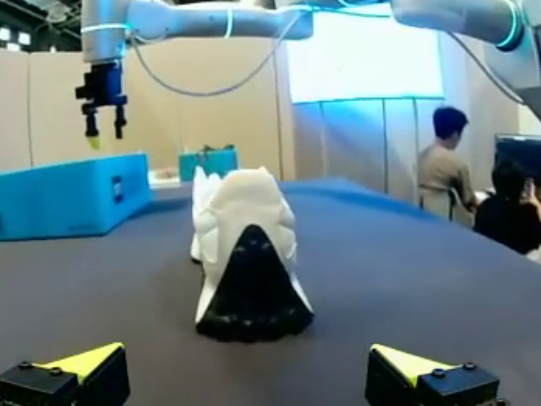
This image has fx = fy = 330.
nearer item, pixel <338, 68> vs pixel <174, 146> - pixel <338, 68>
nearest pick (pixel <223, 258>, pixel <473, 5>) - pixel <223, 258>
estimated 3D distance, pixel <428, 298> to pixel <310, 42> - 2.19 meters
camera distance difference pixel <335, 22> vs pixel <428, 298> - 1.68 meters
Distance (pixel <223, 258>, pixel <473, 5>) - 0.65 meters
